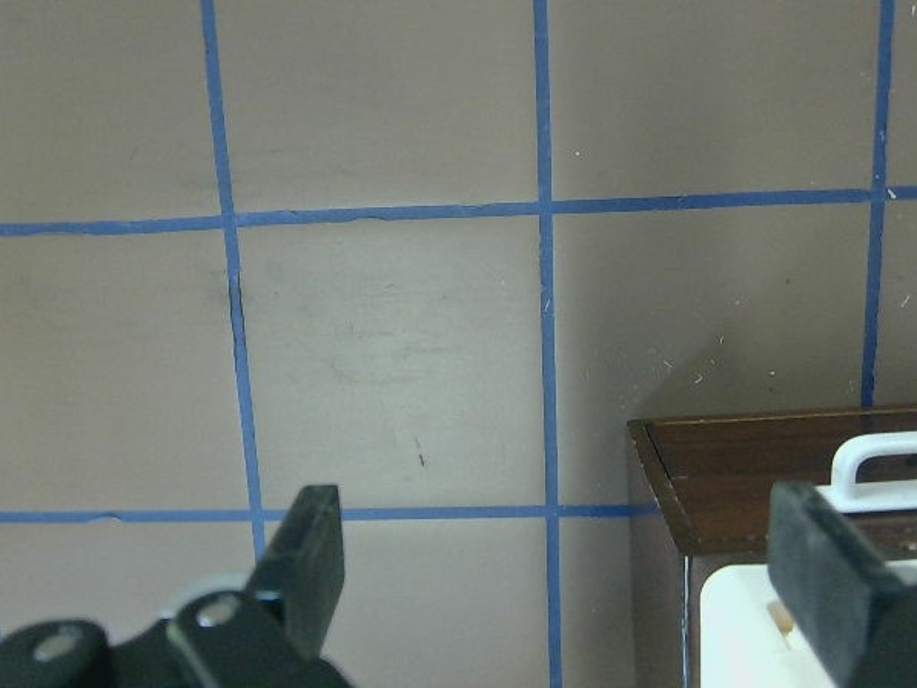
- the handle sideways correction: 7 inches to the right
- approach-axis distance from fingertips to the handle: 8 inches
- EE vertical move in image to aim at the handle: Down
